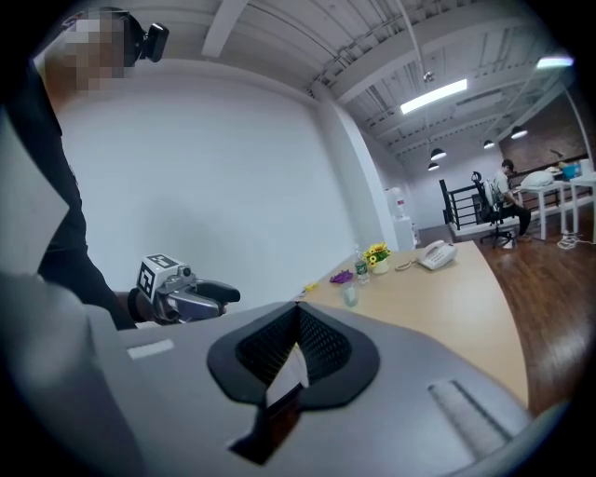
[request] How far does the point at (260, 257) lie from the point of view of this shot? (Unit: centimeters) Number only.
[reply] 76.9
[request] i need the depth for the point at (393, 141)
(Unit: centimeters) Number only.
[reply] 360.4
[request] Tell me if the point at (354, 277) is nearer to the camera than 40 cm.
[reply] nope
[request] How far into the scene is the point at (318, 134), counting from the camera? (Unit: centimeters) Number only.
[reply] 137.6
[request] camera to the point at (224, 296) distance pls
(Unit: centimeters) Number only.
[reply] 24.5
